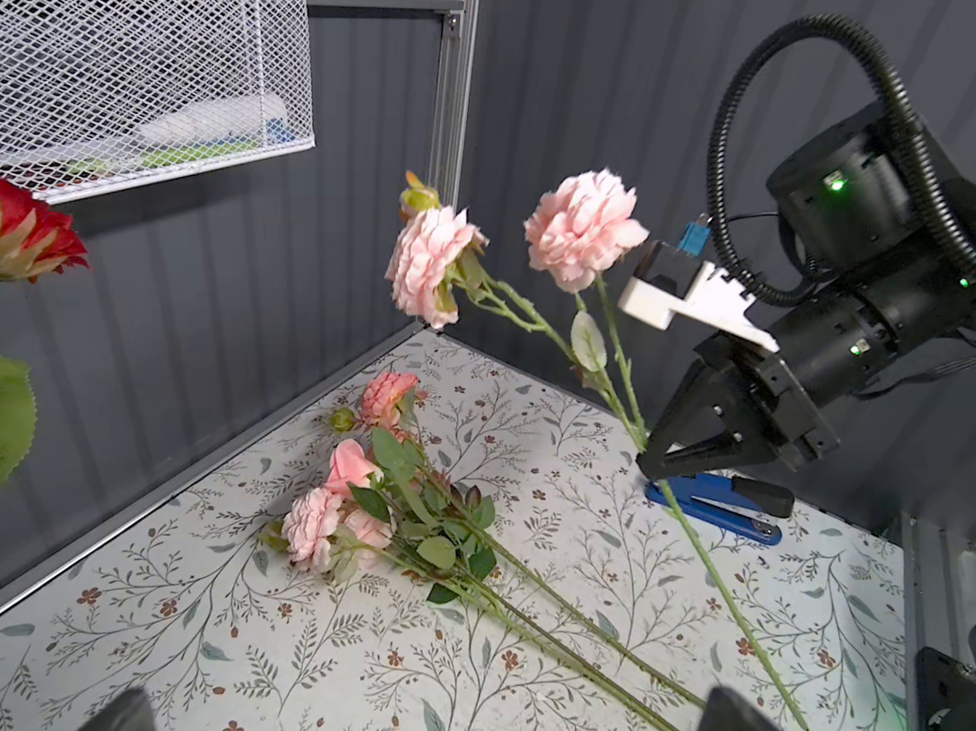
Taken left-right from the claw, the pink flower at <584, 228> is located 0.099 meters right.
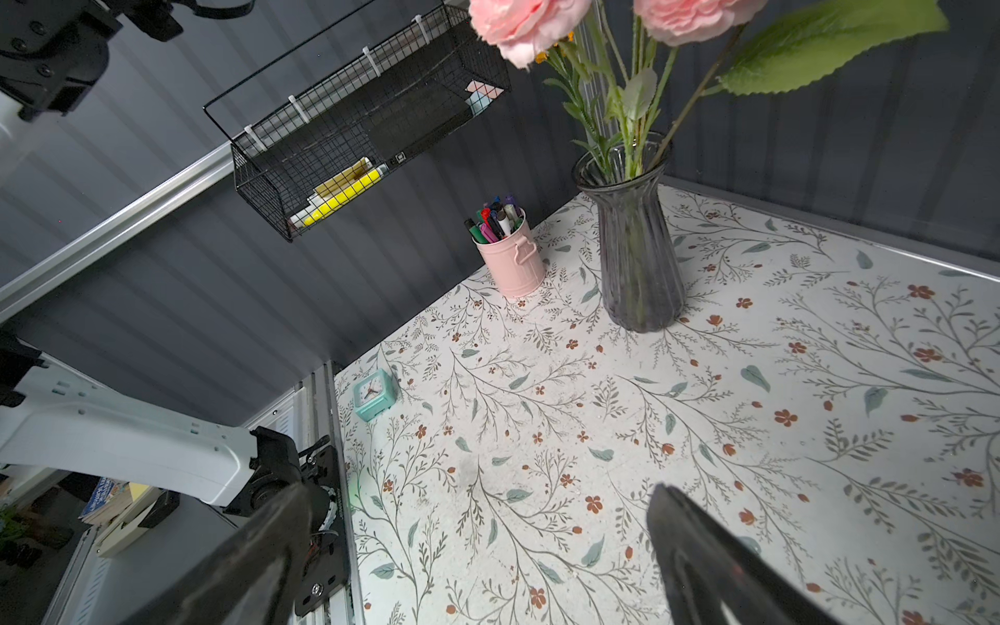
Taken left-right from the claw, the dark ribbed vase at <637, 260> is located 0.171 meters right.
